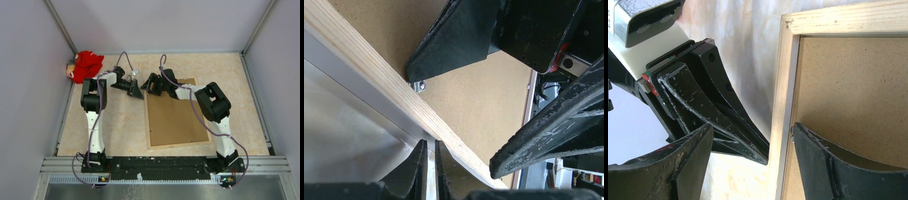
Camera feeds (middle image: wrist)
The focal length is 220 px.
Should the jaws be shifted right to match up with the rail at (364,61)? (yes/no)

No

